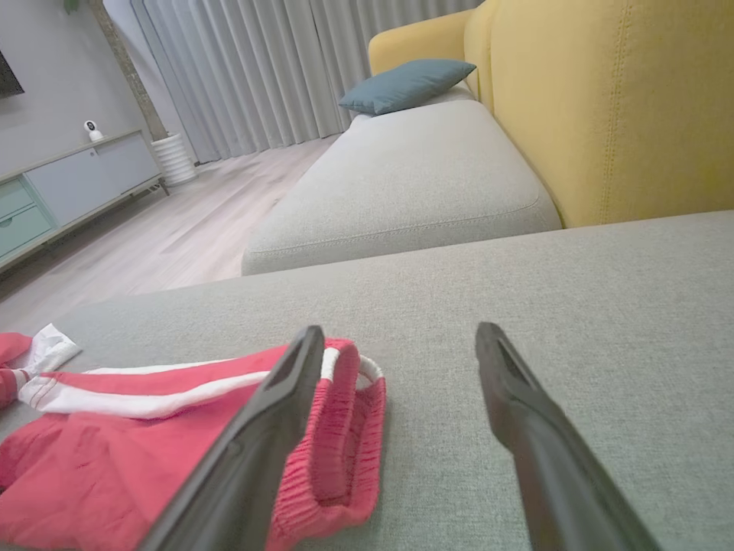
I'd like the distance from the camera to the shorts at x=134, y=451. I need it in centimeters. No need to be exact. Maybe 22cm.
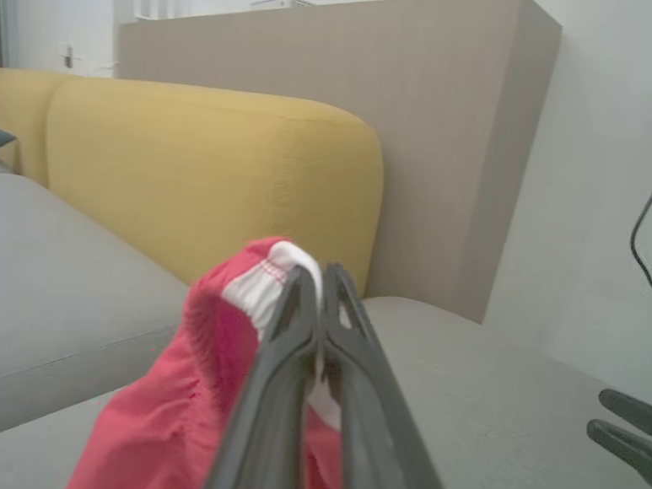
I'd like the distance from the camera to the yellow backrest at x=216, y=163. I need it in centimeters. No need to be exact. Maybe 70cm.
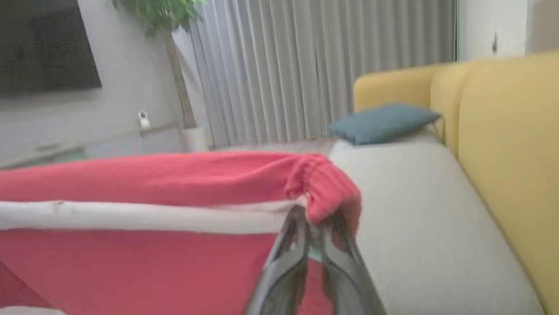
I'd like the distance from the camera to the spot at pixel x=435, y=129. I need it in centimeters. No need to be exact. Maybe 167cm.
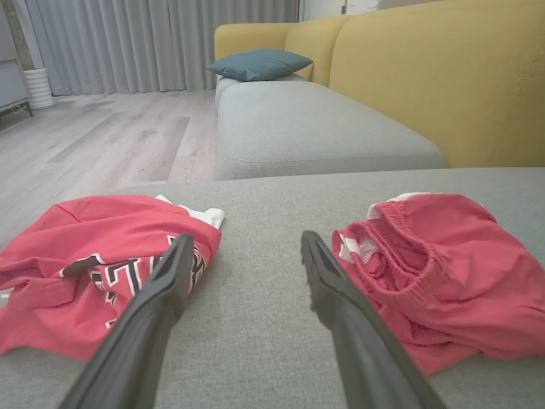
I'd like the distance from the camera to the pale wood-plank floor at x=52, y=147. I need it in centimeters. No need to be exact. Maybe 163cm.
